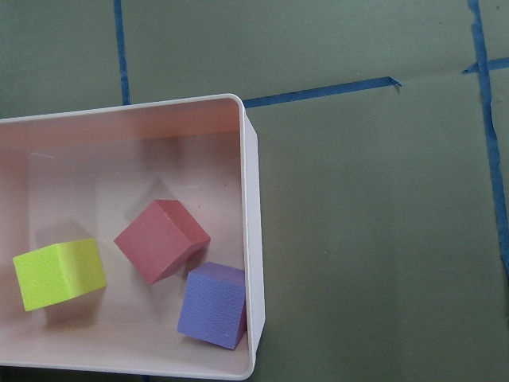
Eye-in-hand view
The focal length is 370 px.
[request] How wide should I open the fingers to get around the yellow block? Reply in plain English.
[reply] The yellow block: about 59 mm.
